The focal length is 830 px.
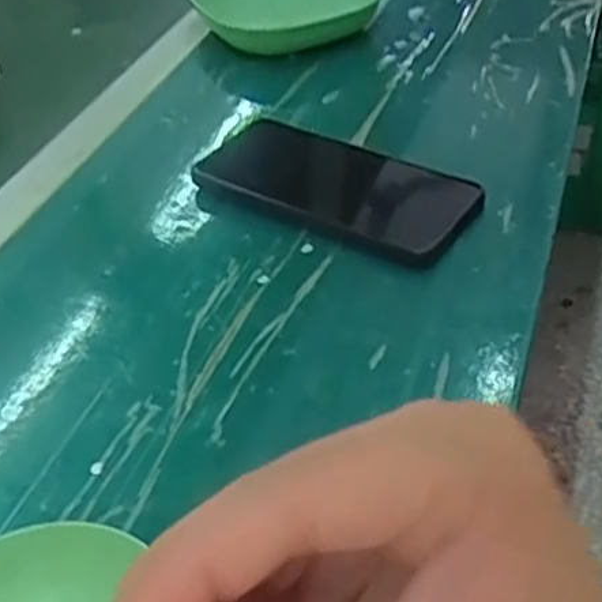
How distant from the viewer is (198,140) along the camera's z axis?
0.567m

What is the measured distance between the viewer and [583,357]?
144.3cm

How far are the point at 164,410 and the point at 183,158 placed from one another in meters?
0.223

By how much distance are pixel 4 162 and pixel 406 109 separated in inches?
11.35

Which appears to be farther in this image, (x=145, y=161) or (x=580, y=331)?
(x=580, y=331)

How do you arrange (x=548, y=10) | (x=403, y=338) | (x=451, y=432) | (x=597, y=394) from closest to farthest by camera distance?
1. (x=451, y=432)
2. (x=403, y=338)
3. (x=548, y=10)
4. (x=597, y=394)

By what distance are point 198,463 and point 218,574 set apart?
218mm

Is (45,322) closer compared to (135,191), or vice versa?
(45,322)

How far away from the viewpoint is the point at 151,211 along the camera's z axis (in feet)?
1.657

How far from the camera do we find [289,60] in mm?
663

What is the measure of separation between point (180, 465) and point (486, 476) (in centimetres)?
22.4

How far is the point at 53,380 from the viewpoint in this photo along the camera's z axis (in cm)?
40.4

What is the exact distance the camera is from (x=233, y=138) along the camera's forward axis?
55.8 cm

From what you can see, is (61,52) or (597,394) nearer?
(61,52)

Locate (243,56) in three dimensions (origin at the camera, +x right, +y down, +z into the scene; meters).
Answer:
(-0.046, -0.195, 0.672)

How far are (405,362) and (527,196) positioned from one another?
151mm

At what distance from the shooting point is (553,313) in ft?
4.971

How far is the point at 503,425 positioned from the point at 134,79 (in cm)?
57.4

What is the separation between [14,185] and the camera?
56.5 centimetres

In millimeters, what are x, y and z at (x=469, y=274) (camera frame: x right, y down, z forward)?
(89, -14, 441)

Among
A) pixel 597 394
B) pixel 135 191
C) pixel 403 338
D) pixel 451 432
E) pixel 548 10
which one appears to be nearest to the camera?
pixel 451 432

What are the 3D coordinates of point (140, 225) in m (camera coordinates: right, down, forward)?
(-0.094, -0.045, 0.497)

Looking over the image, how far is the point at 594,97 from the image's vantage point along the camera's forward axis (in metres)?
1.535
